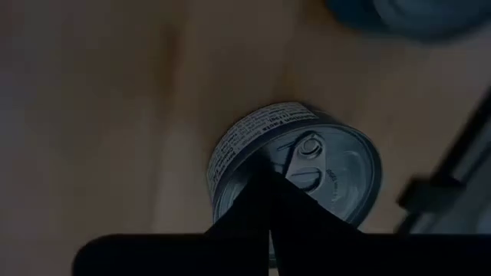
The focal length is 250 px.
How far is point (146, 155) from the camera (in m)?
0.110
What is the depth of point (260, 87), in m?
0.107
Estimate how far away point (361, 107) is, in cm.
12.2
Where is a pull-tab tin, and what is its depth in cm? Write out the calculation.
Pixel: (322, 164)
Endpoints: (209, 160), (381, 166)
Apparent size = √((381 - 209)² + (166 - 160)²) = 172 px
True size ≈ 8.1 cm
Depth = focal length · true size / apparent size = 250 · 8.1 / 172 = 11.8 cm
